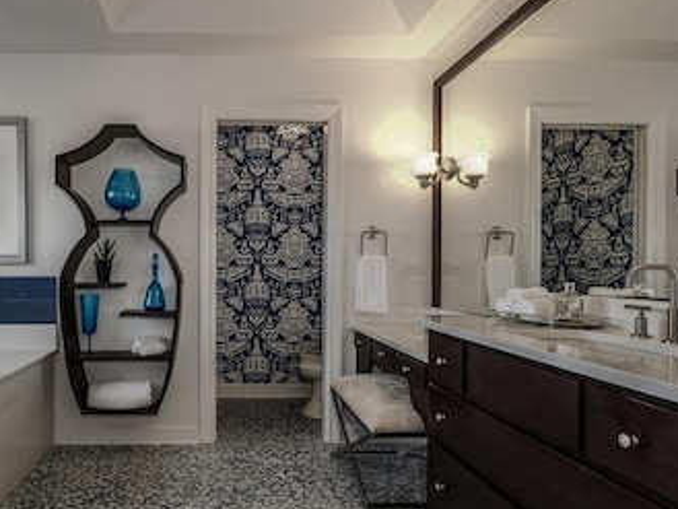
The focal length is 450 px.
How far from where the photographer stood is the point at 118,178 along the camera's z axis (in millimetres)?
2256

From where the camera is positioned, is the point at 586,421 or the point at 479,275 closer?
the point at 586,421

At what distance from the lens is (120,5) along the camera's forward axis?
205 cm

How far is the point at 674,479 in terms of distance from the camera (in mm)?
949

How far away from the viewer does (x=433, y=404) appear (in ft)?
5.61

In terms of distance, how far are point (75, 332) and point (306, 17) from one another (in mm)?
2071

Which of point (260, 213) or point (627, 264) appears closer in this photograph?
point (627, 264)

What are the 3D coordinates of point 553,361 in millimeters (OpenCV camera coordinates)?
(460, 252, 1208)

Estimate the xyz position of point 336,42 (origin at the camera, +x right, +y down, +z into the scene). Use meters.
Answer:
(-0.07, -1.14, 2.53)

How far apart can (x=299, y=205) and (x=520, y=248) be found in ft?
6.77

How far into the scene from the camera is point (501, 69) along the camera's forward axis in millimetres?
2262

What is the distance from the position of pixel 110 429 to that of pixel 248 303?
5.31ft

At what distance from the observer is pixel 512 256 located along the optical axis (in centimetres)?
215

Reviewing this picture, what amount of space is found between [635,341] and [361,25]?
1846 millimetres

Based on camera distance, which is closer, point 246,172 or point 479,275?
point 479,275

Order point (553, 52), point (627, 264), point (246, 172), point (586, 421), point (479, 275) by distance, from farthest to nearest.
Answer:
point (246, 172) → point (479, 275) → point (553, 52) → point (627, 264) → point (586, 421)

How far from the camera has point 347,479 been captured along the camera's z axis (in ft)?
7.26

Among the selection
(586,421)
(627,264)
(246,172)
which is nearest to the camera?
(586,421)

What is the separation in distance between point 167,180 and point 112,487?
5.31ft

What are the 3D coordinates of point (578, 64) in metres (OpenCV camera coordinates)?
(0.77, -0.66, 1.86)

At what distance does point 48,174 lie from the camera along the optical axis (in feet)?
7.36

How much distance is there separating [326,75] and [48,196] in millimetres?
1740

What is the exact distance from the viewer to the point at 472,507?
1.48m
